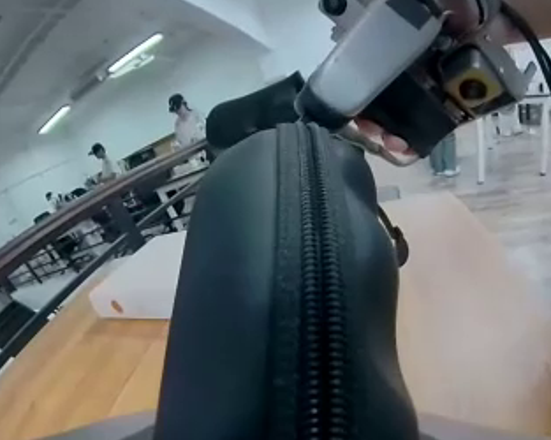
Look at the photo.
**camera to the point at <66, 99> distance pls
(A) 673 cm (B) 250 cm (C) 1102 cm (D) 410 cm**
(D)

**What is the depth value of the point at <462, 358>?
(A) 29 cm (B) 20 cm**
(B)

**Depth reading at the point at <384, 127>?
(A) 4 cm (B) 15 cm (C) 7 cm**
(B)

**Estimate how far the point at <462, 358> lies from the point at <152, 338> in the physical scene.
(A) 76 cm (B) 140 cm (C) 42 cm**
(C)

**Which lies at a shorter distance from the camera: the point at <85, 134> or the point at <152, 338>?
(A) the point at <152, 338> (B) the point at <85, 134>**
(A)

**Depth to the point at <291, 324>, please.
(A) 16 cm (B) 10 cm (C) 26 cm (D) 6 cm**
(D)

